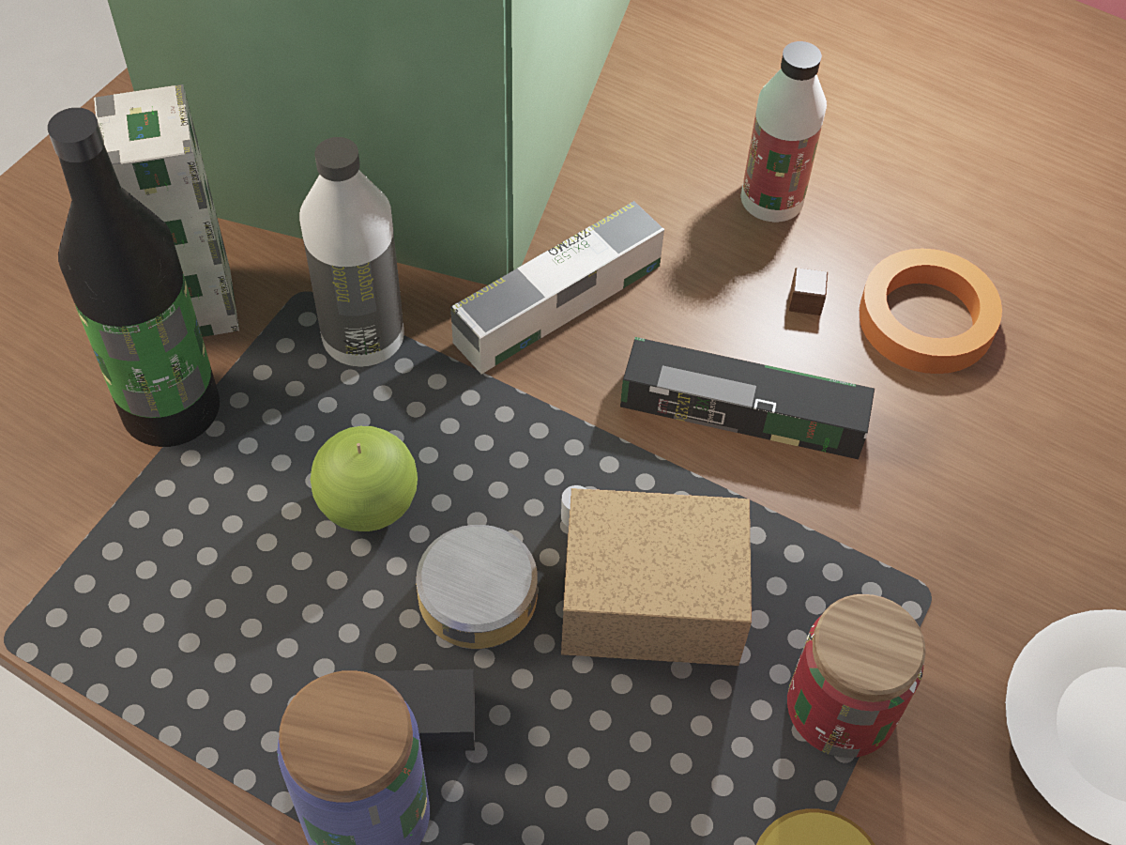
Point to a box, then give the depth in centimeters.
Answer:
[173,191], 104.4 centimeters

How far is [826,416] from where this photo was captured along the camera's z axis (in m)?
1.108

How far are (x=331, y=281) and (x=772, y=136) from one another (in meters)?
0.377

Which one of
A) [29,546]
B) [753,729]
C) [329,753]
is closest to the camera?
[329,753]

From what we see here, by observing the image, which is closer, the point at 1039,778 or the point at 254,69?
the point at 1039,778

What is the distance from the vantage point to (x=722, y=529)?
1014 millimetres

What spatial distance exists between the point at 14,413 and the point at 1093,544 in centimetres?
82.6

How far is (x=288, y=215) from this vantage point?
1.222 meters

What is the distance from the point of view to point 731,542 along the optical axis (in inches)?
39.69

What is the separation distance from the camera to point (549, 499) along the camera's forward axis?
110.5 centimetres

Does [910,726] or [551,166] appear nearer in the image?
[910,726]

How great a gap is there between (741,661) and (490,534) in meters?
0.198

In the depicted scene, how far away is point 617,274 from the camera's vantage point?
119.7cm

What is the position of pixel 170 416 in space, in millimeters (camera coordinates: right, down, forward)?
(-291, -5, 1092)

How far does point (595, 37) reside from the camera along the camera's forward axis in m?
1.294

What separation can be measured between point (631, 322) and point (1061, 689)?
43.4 cm

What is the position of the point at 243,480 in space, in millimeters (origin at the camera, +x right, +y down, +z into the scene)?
(-241, 43, 1108)

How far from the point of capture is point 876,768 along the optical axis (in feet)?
3.261
